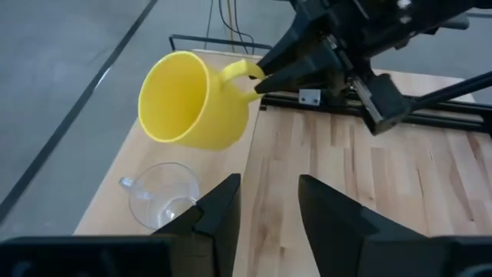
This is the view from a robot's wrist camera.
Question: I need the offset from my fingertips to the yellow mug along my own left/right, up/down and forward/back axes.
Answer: 0.069 m to the left; 0.006 m up; 0.165 m forward

